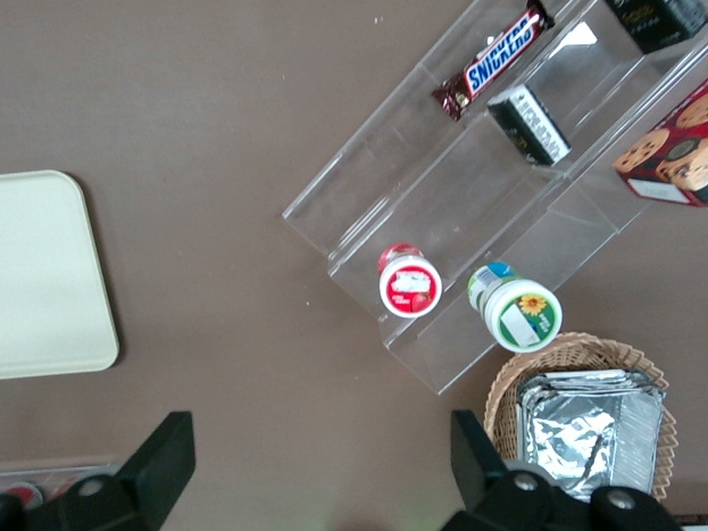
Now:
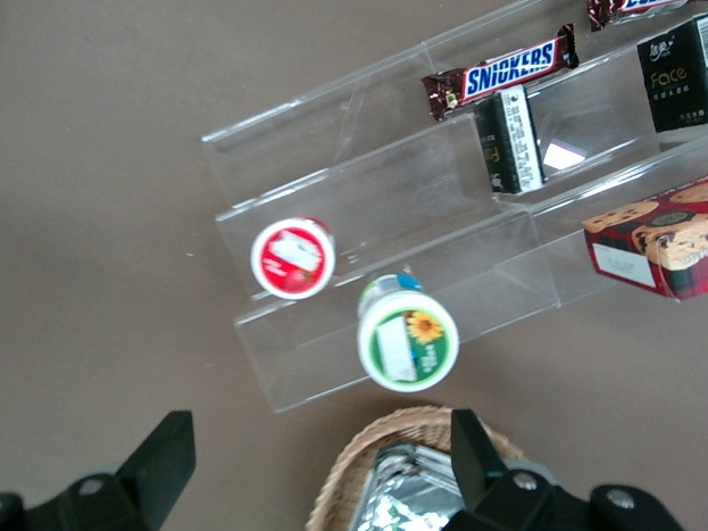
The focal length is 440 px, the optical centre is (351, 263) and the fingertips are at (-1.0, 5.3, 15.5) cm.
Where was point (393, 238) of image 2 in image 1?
[466, 232]
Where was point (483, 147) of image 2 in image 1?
[509, 136]
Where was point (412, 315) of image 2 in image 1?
[521, 299]
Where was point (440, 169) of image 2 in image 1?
[480, 165]
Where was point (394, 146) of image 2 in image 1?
[437, 163]
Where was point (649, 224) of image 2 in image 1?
[667, 158]
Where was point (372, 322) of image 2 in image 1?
[495, 315]
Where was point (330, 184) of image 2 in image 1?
[401, 214]
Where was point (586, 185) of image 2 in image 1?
[605, 136]
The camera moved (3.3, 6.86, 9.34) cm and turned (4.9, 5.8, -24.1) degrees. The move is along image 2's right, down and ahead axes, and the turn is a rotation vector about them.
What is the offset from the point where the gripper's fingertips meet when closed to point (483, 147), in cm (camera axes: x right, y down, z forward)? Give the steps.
Match in image 1: (509, 136)
Lens distortion: small
With the camera's turn undone = (509, 136) rotated by (-4.9, -5.8, 24.1) degrees = (488, 241)
Parallax in y = 241 − 147 = 94 px
Pixels from centre = 241 − 263 = -22 px
Depth = (focal length × move down − pixels from centre × move ahead) / parallax = (440 × 6.86 − (-22) × 9.34) / 94 = (3018.4 − (-205.48)) / 94 = 3223.88 / 94 = 34.3 cm
Right of the camera = (x − centre x) × depth / focal length = (483 − 351) × 34.3 / 440 = 10.3 cm
Down from the camera = (y − centre y) × depth / focal length = (147 − 263) × 34.3 / 440 = -9.0 cm
From the fingertips = (right, down, depth) − fingertips = (10.3, -9.0, 34.3) − (-1.0, 5.3, 15.5) = (11.3, -14.3, 18.8) cm
Is that point where the fingertips would close? no
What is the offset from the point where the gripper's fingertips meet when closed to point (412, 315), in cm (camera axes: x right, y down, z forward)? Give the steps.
Match in image 1: (521, 299)
Lens distortion: small
With the camera's turn undone = (521, 299) rotated by (-4.9, -5.8, 24.1) degrees = (439, 391)
Parallax in y = 391 − 315 = 76 px
Pixels from centre = 391 − 263 = 128 px
Depth = (focal length × move down − pixels from centre × move ahead) / parallax = (440 × 6.86 − 128 × 9.34) / 76 = (3018.4 − 1195.52) / 76 = 1822.88 / 76 = 24.0 cm
Right of the camera = (x − centre x) × depth / focal length = (412 − 351) × 24.0 / 440 = 3.3 cm
Down from the camera = (y − centre y) × depth / focal length = (315 − 263) × 24.0 / 440 = 2.8 cm
From the fingertips = (right, down, depth) − fingertips = (3.3, 2.8, 24.0) − (-1.0, 5.3, 15.5) = (4.3, -2.5, 8.5) cm
Is that point where the fingertips would close? no
